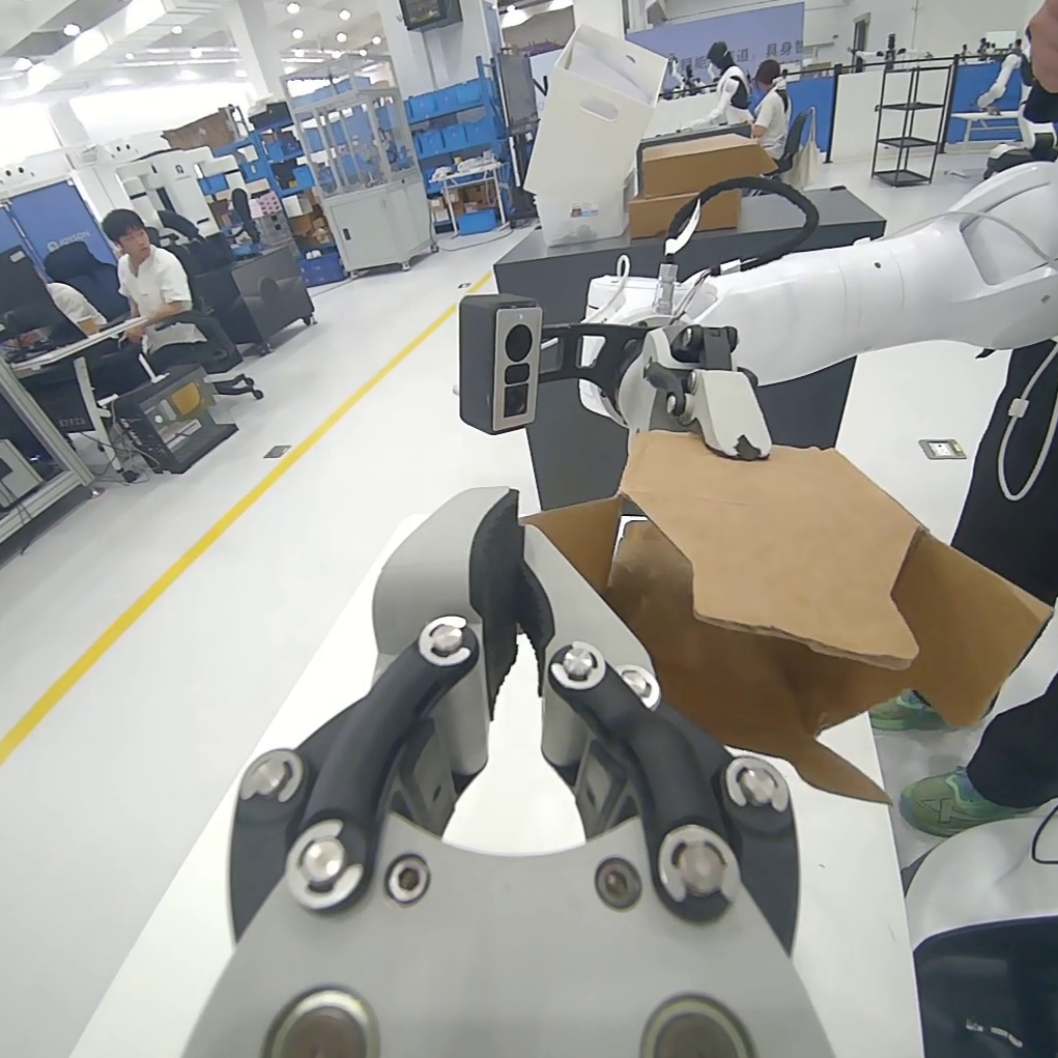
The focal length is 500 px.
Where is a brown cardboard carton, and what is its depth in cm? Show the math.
Pixel: (687, 165)
Edges: (640, 174), (767, 154)
Size in the image = √((767 - 640)² + (174 - 154)²) = 129 px
True size ≈ 22.7 cm
Depth = focal length · true size / size in the image = 500 · 22.7 / 129 = 88.0 cm
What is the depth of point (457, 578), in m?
0.101
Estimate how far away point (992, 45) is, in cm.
400.9
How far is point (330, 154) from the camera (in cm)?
473.5
